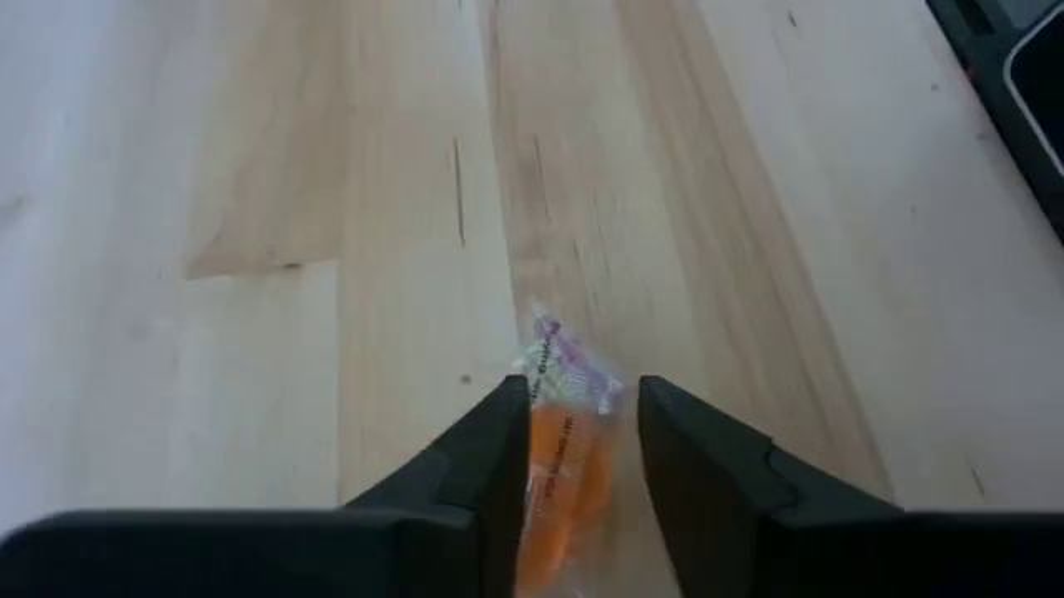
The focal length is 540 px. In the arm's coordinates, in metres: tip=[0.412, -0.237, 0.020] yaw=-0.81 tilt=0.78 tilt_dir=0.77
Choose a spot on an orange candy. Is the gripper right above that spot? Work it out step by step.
Orange candy: at (562, 465)
Going straight down, the gripper lands at: (582, 414)
Error right in the image: about -0.004 m
Error up in the image: about -0.011 m
Image right, in the arm's axes = (cos(yaw), sin(yaw)) = (cos(-0.81), sin(-0.81)) = (0.689, -0.724)
Image up, in the arm's axes = (-sin(yaw), cos(yaw)) = (0.724, 0.689)
Move = error right * image right + error up * image up = -0.004 * (0.689, -0.724) + (-0.011) * (0.724, 0.689) = (-0.011, -0.005) m
Goal = tip + move = (0.412, -0.237) + (-0.011, -0.005) = (0.401, -0.242) m
Length of the move = sqrt((-0.011)^2 + (-0.005)^2) = 0.012 m
Lined up (within 0.02 m)? 0.012 < 0.02, so yes
